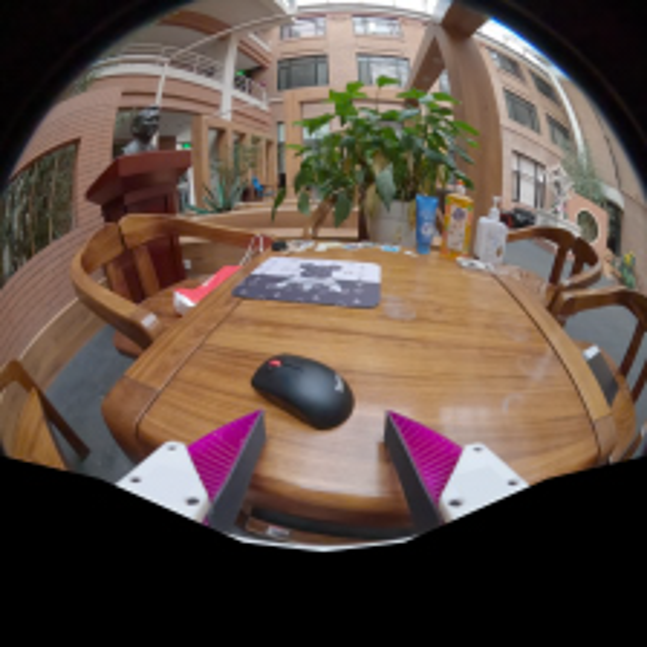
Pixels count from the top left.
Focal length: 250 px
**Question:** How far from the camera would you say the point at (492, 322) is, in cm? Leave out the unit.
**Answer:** 33.9

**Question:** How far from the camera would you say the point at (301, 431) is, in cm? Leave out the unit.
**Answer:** 19.9

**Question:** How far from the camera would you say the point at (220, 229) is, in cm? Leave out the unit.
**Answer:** 89.3

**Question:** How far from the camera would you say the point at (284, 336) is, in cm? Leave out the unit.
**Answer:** 32.0

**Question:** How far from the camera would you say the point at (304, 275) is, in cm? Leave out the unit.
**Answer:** 48.4

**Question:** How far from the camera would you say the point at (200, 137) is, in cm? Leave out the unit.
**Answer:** 394.4

